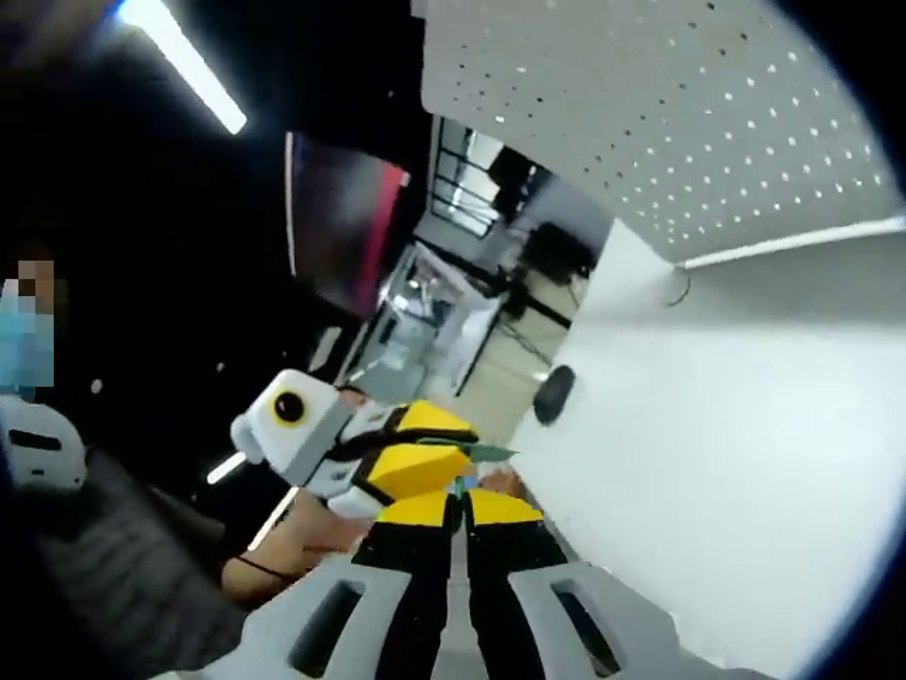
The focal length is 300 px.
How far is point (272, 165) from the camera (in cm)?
187.6
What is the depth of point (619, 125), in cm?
17.1
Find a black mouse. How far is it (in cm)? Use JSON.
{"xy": [552, 395], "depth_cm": 44.3}
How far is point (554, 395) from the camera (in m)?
0.442
